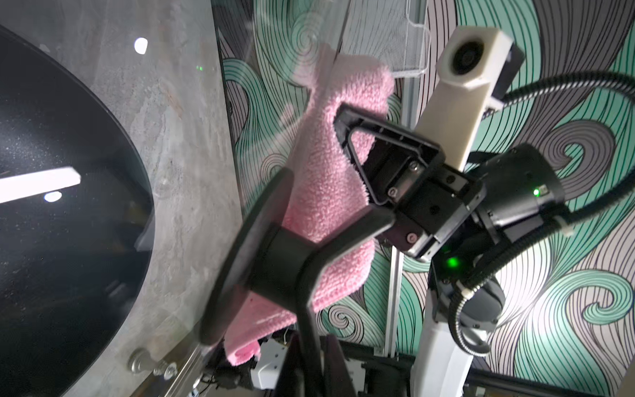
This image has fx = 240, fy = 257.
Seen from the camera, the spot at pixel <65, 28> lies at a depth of 28.3 cm.
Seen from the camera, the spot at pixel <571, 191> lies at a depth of 49.8 cm.
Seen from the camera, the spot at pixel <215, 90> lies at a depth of 52.9 cm.
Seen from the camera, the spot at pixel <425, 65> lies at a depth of 46.6 cm.
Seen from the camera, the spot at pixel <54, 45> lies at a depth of 27.3 cm.
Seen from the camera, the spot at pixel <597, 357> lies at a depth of 57.5 cm.
